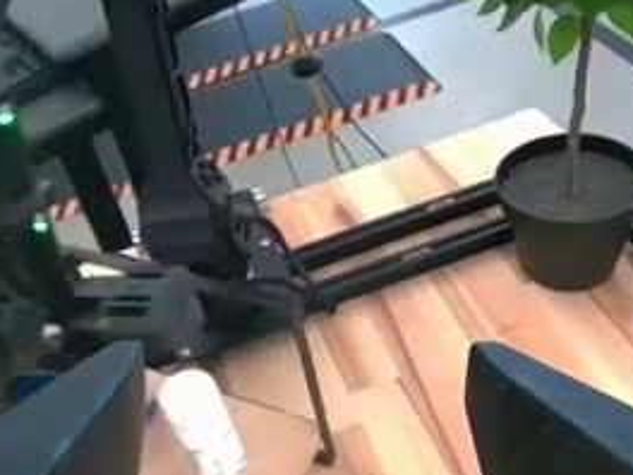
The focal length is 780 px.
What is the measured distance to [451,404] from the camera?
2.099 ft

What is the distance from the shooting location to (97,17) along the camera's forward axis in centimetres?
101.6

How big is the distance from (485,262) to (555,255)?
0.088 meters

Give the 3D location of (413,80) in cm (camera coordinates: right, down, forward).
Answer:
(31.5, -52.1, 262.3)

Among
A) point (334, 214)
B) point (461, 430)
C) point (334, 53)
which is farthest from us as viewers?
point (334, 53)

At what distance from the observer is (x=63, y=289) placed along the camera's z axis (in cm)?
40.3

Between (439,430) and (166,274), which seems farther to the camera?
(439,430)

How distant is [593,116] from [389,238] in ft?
5.884

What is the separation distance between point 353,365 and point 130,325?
321mm

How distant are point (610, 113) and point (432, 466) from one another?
200.6 centimetres

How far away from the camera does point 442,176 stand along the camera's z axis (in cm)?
85.7

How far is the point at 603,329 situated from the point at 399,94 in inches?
78.14

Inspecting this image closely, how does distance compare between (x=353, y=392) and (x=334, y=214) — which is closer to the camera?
(x=353, y=392)

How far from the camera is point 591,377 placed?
63.9 centimetres

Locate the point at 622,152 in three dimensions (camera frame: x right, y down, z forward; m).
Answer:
(0.259, -0.073, 0.690)

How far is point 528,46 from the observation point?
107.96 inches

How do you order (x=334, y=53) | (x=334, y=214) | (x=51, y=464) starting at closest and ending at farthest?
(x=51, y=464) → (x=334, y=214) → (x=334, y=53)

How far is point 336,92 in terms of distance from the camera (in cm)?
263.5

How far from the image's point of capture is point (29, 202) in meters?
0.373

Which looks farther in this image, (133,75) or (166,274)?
(133,75)

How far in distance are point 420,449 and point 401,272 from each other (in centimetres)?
18.8

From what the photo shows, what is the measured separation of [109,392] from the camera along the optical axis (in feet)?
0.279

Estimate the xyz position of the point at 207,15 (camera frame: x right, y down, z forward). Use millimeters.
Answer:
(-150, -301, 1048)
